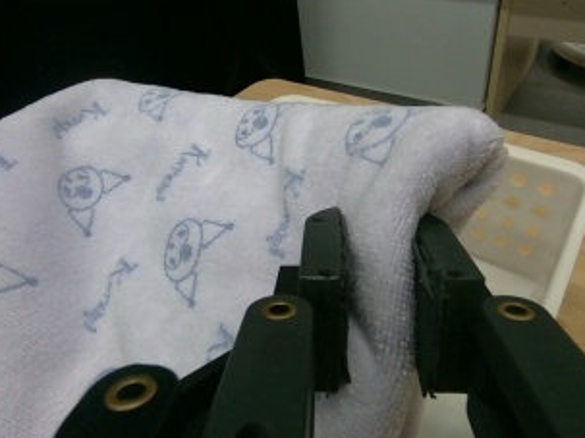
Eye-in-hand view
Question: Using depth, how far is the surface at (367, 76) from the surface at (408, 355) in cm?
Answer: 152.3 centimetres

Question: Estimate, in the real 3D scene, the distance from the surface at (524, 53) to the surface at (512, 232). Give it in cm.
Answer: 149.0 centimetres

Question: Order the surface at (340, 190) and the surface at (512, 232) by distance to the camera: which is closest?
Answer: The surface at (340, 190)

